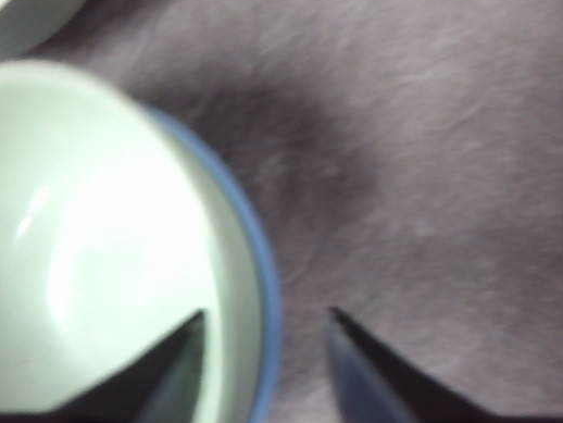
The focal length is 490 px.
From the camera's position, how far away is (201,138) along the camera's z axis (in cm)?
19.3

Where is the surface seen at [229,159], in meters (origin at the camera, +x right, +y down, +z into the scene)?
(-0.020, -0.020, 0.191)

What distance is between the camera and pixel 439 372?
0.17m

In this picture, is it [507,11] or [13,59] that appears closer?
[507,11]

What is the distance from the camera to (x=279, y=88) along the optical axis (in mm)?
189

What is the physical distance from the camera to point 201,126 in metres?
0.19

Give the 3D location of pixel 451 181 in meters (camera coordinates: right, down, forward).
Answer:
(0.060, -0.011, 0.175)

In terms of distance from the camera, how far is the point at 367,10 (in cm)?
18.4

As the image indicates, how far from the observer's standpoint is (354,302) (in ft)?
0.59

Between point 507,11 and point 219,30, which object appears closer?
point 507,11

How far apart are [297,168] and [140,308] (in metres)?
0.08

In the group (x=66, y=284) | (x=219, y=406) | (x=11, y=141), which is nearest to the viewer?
(x=219, y=406)

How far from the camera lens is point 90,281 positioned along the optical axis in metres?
0.19

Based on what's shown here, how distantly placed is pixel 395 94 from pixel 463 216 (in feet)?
0.17

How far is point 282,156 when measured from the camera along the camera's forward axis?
187 mm

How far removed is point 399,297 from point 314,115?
0.242 ft

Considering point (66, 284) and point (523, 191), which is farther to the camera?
point (66, 284)

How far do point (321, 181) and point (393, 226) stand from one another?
1.23 inches

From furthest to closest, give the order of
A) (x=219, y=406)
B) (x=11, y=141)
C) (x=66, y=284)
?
(x=66, y=284), (x=11, y=141), (x=219, y=406)

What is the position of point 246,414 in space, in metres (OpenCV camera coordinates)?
(-0.010, 0.059, 0.141)

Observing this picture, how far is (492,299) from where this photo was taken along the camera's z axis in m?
0.17

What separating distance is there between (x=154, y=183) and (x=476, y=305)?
123mm

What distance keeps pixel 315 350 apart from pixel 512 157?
97 mm
